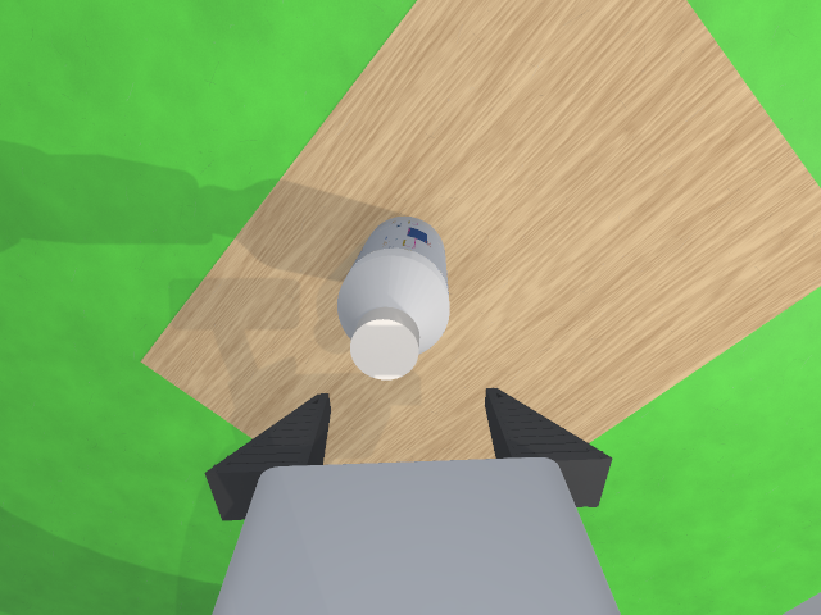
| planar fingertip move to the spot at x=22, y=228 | left: 29.0 cm, up: 1.1 cm |
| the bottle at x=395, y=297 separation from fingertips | 5.0 cm |
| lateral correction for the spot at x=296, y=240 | left: 7.9 cm |
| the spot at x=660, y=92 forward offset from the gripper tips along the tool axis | 16.1 cm |
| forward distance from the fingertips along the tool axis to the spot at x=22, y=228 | 18.9 cm |
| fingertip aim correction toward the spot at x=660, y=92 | right: 16.1 cm, up: 10.4 cm |
